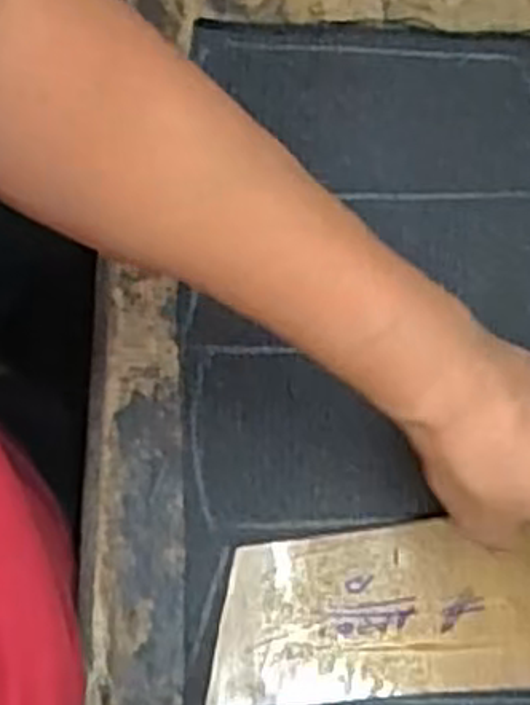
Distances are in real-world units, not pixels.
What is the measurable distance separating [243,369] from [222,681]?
0.445 feet

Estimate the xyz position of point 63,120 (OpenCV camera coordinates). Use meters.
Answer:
(-0.059, -0.068, 0.308)

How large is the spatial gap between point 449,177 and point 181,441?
176 millimetres

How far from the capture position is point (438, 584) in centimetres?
44.2

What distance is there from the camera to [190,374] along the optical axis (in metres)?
0.474

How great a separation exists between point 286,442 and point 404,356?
0.136 m

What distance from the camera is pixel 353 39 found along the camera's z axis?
0.511 meters

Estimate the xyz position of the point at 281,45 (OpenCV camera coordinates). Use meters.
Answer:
(0.008, -0.150, 0.512)

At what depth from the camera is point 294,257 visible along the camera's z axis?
0.331 meters

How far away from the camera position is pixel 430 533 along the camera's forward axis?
448mm

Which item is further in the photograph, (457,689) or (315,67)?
(315,67)

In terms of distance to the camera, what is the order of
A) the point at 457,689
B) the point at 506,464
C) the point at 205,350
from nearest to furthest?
the point at 506,464
the point at 457,689
the point at 205,350

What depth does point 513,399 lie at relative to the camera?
0.351 metres

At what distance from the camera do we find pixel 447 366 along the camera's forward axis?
0.344 metres

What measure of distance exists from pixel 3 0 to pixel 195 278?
101mm

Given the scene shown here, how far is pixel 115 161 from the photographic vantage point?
0.315m

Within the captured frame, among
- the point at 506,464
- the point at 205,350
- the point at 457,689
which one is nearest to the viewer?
the point at 506,464

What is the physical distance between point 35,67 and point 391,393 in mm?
150

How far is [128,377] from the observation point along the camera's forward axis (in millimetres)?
478

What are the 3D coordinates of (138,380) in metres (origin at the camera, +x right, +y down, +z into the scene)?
(-0.057, 0.013, 0.477)

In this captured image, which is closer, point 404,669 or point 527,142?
point 404,669

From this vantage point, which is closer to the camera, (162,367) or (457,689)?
(457,689)

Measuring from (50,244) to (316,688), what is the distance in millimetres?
458
